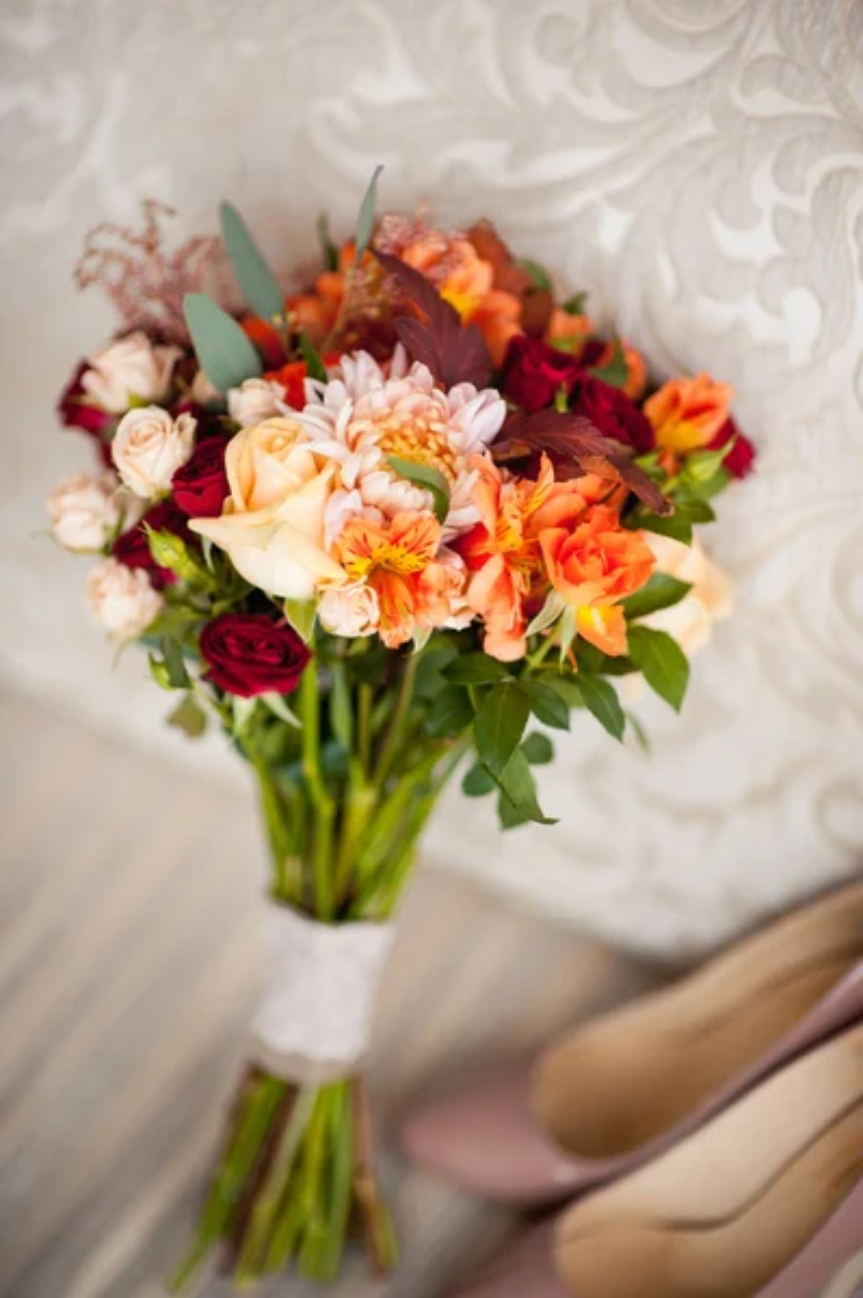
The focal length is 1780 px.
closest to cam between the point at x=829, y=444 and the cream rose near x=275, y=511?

the cream rose near x=275, y=511

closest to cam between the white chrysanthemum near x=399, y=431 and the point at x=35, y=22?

the white chrysanthemum near x=399, y=431

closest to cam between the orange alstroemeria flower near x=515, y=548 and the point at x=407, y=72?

the orange alstroemeria flower near x=515, y=548

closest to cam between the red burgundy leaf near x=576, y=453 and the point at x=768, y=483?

the red burgundy leaf near x=576, y=453

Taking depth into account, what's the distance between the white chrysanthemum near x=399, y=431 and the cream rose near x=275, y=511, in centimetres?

around 4.9 cm

